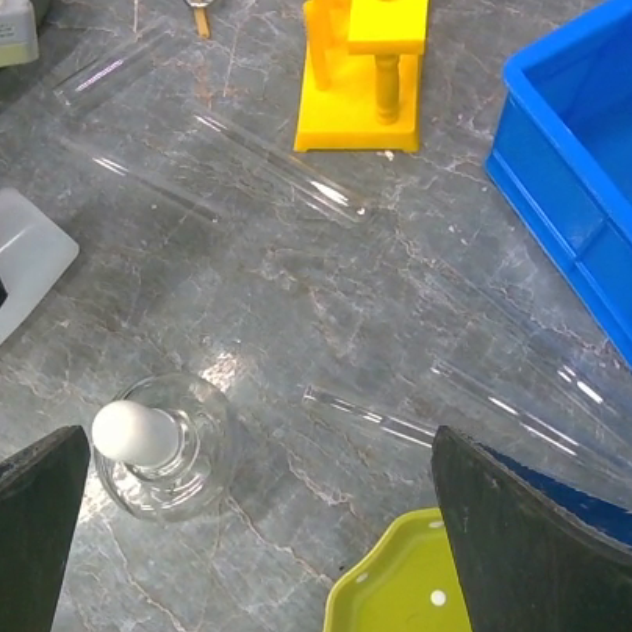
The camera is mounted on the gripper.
<question>In the picture, if the white stopper slid a little to the right, would the sideways gap between the white stopper and the bottle @ (30, 249) widen?</question>
<answer>yes</answer>
<question>Does a band rising from the image's bottom edge touch the bottle @ (30, 249) before it touches the white stopper?</question>
<answer>no</answer>
<question>If this photo were printed on clear film and viewed from the back, would the bottle @ (30, 249) be on the right or left of the white stopper?</question>
<answer>right</answer>
<question>Starting a slow downward pan at the top of the picture, which would a viewer see before the other: the bottle @ (30, 249) or the white stopper?</question>
<answer>the bottle</answer>
